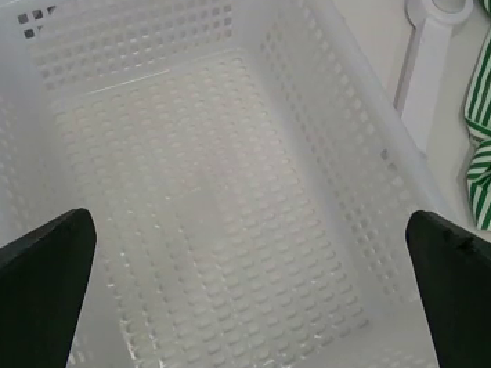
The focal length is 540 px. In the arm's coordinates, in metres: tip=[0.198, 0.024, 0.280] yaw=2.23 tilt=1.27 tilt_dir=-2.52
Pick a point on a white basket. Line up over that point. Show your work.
White basket: pixel (136, 2)
Spot straight below the gripper: (210, 327)
Error right in the picture ≈ -0.071 m
Error up in the picture ≈ 0.227 m
Picture right, in the arm's axes = (cos(yaw), sin(yaw)) = (cos(2.23), sin(2.23)) = (-0.612, 0.790)
Picture up, in the arm's axes = (-sin(yaw), cos(yaw)) = (-0.790, -0.612)
Move = error right × picture right + error up × picture up = -0.071 × (-0.612, 0.790) + 0.227 × (-0.790, -0.612) = (-0.136, -0.195) m
New position = tip + move = (0.198, 0.024) + (-0.136, -0.195) = (0.062, -0.171) m
Distance to move = √((-0.136)² + (-0.195)²) = 0.238 m
Lined up to begin with (within 0.02 m)? 0.238 ≥ 0.02, so no
